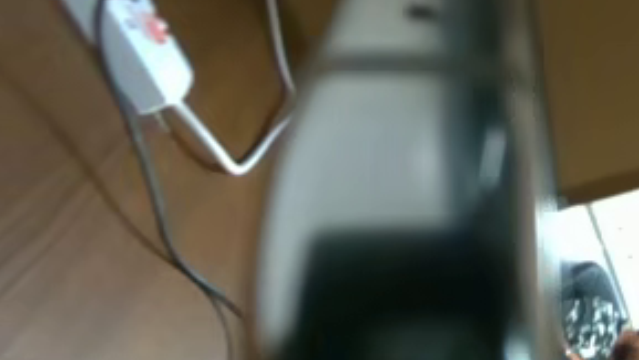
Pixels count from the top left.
**Question:** Is the spot at pixel x=60, y=195 nearer the camera than the spot at pixel x=281, y=29, or is it the reverse? Answer in a sentence.
**Answer:** Depth-wise, of the spot at pixel x=60, y=195 and the spot at pixel x=281, y=29, the nearer is the spot at pixel x=60, y=195.

**Question:** Need to know if the spot at pixel x=116, y=71 is further from the camera than the spot at pixel x=264, y=54. (Y/N)
**Answer:** N.

**Question:** Which one is closer to the lens, the spot at pixel x=129, y=281 or the spot at pixel x=200, y=184, in this image? Answer in a sentence.
**Answer:** Between the spot at pixel x=200, y=184 and the spot at pixel x=129, y=281, the nearer to the camera turns out to be the spot at pixel x=129, y=281.

**Question:** Guess how far the spot at pixel x=175, y=217 is from the lens. Give it in inches. Answer in a sentence.
**Answer:** Along the camera's viewing axis, the spot at pixel x=175, y=217 is 20.6 inches out.

**Question:** Give me the direct distance from the spot at pixel x=60, y=195 to the spot at pixel x=175, y=217. Give it in inches. Answer in a sentence.
**Answer:** The spot at pixel x=60, y=195 and the spot at pixel x=175, y=217 are 4.1 inches apart.

